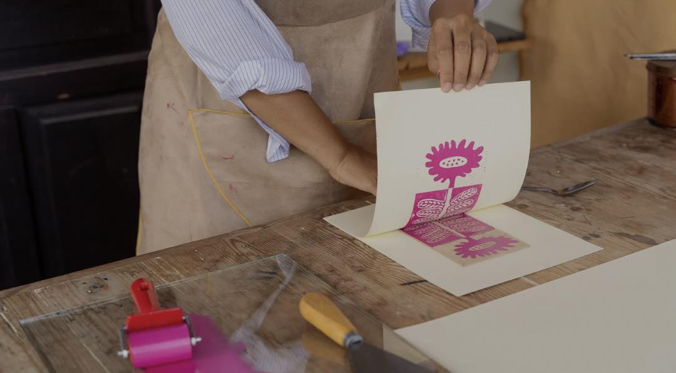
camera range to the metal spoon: 2.4 meters
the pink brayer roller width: 0.1 meters
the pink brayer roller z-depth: 1.8 meters
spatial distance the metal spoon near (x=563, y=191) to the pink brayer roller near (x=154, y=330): 1.0 meters
